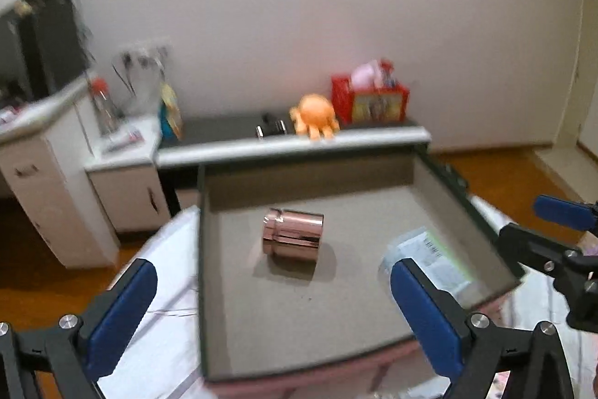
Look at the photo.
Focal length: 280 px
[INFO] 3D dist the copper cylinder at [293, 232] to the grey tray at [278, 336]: 9 centimetres
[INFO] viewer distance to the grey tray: 21 centimetres
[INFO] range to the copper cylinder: 24 centimetres
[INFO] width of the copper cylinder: 5 centimetres
